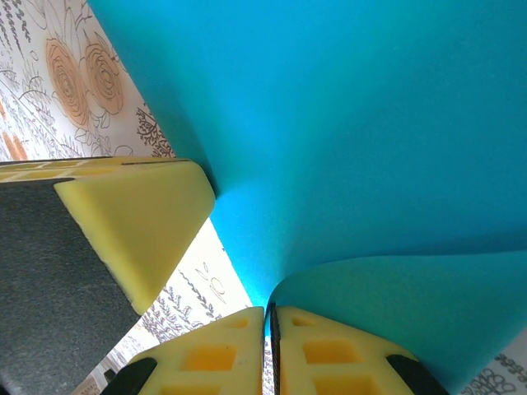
Query: What's the distance from the claw tips to the paper at (353,123)? I need it in millimetres. Roughly is fine. Number only.
Result: 61
